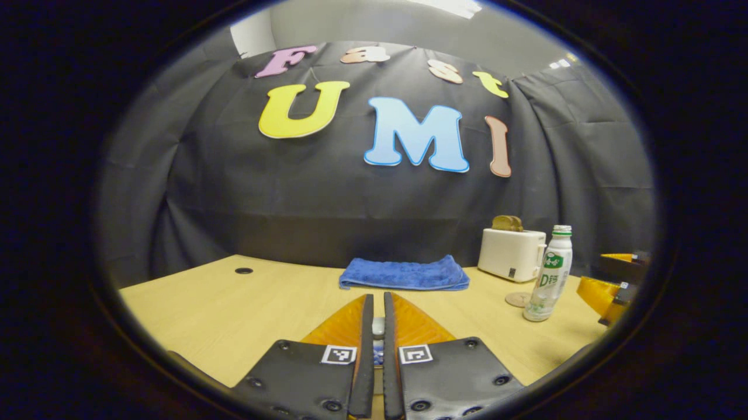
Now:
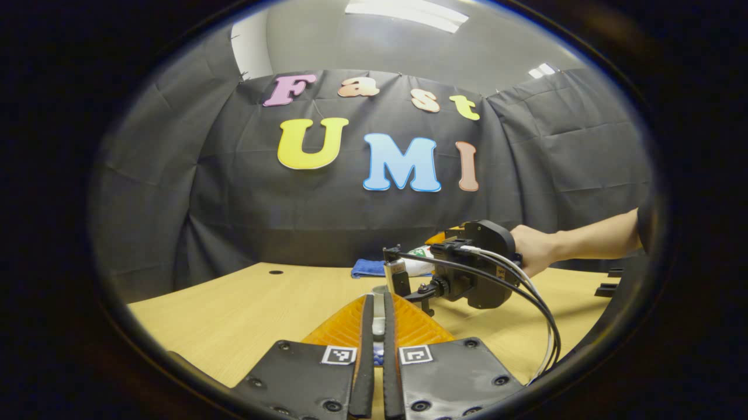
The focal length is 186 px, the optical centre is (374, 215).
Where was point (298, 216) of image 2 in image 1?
[277, 198]
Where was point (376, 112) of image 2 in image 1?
[385, 78]
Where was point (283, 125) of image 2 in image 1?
[271, 92]
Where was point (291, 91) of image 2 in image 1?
[287, 61]
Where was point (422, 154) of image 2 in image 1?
[445, 125]
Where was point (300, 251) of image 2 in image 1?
[278, 245]
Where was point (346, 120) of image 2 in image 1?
[347, 83]
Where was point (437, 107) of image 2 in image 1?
[460, 79]
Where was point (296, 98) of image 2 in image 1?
[292, 67]
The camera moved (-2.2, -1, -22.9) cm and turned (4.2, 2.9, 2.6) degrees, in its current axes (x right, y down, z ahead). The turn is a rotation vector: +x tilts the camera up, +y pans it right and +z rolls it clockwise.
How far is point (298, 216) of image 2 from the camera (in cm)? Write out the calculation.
Same point in image 1: (277, 198)
Lens distortion: too large to triangulate
Depth by eye ~ 78.5 cm
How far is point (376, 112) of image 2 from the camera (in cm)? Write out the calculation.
Same point in image 1: (385, 78)
Lens distortion: too large to triangulate
Depth by eye ~ 88.3 cm
